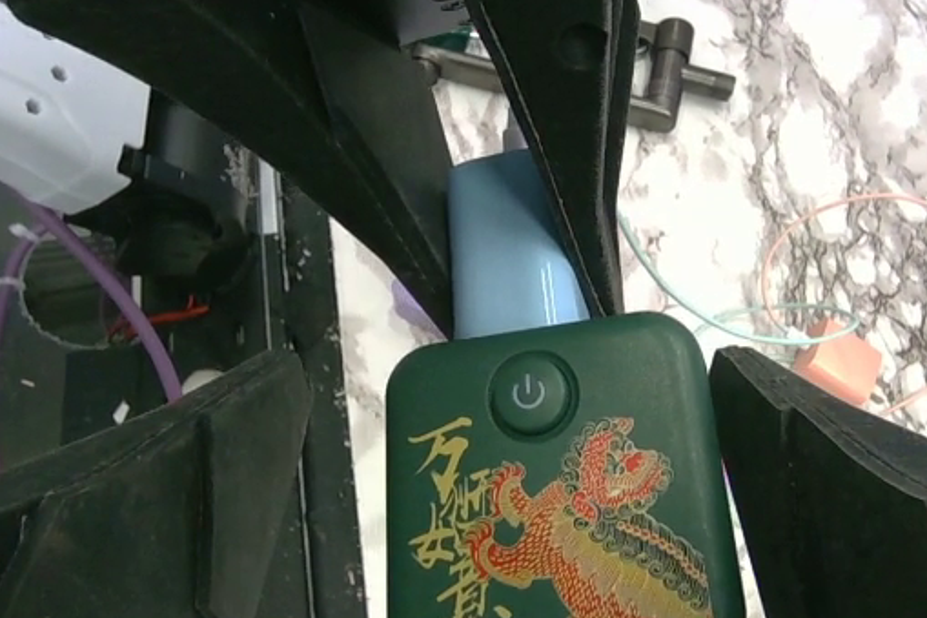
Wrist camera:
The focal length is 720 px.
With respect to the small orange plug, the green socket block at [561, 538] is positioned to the left in the frame.
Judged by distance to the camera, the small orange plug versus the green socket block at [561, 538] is farther.
